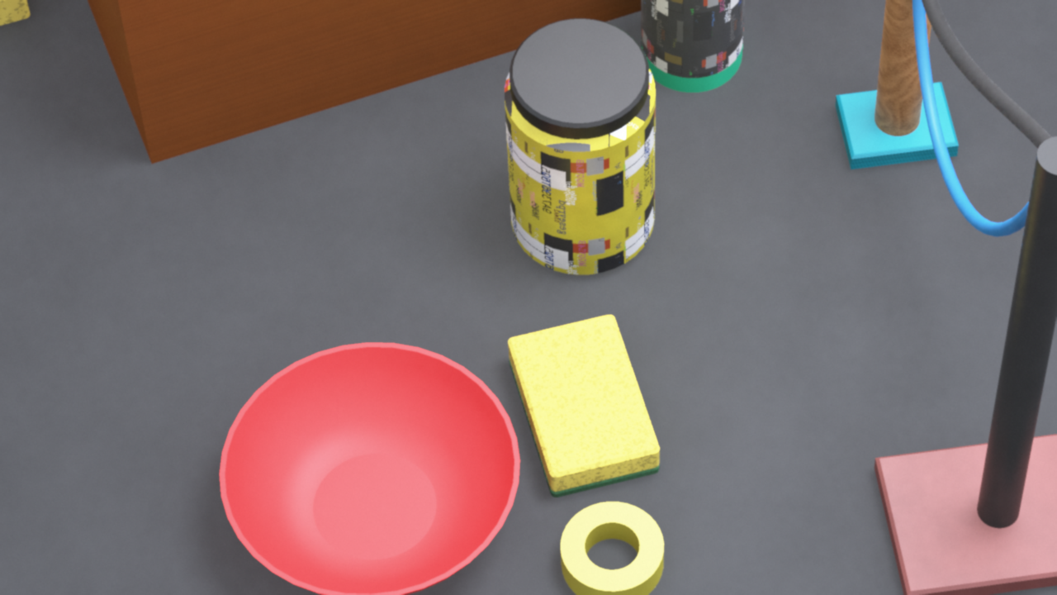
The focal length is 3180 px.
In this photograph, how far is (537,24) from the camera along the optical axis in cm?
206.7

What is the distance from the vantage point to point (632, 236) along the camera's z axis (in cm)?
195.6

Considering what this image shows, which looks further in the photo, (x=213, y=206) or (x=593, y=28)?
(x=213, y=206)

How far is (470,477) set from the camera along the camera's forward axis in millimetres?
1880

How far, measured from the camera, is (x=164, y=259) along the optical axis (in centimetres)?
199.2

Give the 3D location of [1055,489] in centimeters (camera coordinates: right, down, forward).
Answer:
(30.8, 11.2, 186.1)

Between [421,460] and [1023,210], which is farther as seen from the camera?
[421,460]

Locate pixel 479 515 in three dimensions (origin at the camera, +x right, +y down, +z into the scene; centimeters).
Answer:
(-2.9, 12.7, 185.8)

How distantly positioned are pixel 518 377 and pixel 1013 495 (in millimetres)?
305

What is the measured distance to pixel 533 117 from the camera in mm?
1862

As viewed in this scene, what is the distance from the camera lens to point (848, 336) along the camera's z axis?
6.379ft

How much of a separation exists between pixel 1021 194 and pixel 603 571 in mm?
386

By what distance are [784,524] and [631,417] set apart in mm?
110

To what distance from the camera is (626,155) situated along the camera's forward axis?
1.88 metres

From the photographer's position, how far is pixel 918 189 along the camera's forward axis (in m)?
2.01

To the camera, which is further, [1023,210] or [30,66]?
[30,66]

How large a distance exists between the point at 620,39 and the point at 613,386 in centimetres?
20.6
